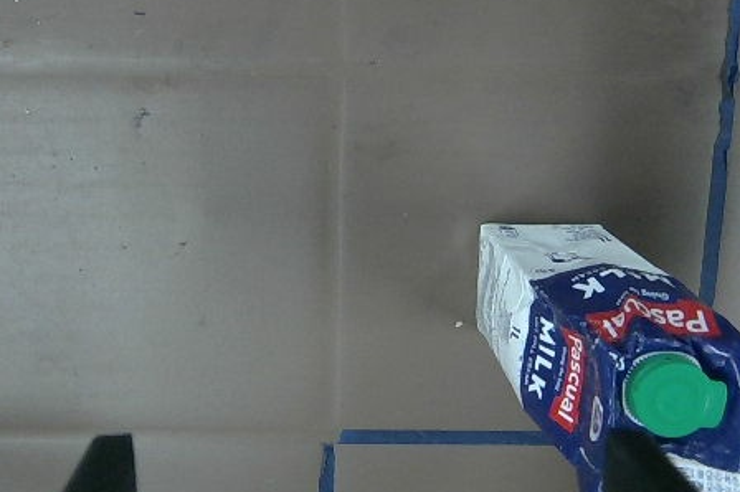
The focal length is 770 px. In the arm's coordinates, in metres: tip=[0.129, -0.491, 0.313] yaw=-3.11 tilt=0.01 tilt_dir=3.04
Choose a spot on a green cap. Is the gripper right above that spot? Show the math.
Green cap: pixel (669, 395)
Where the gripper would land: (328, 218)
Error right in the image: about 0.122 m
Error up in the image: about -0.041 m
Image right, in the arm's axes = (cos(yaw), sin(yaw)) = (cos(-3.11), sin(-3.11)) = (-1.000, -0.032)
Image up, in the arm's axes = (-sin(yaw), cos(yaw)) = (0.032, -1.000)
Move = error right * image right + error up * image up = 0.122 * (-1.000, -0.032) + (-0.041) * (0.032, -1.000) = (-0.123, 0.037) m
New position = tip + move = (0.129, -0.491) + (-0.123, 0.037) = (0.006, -0.454) m
Distance to move = sqrt((-0.123)^2 + 0.037^2) = 0.128 m
Lined up (within 0.02 m)? 0.128 >= 0.02, so no
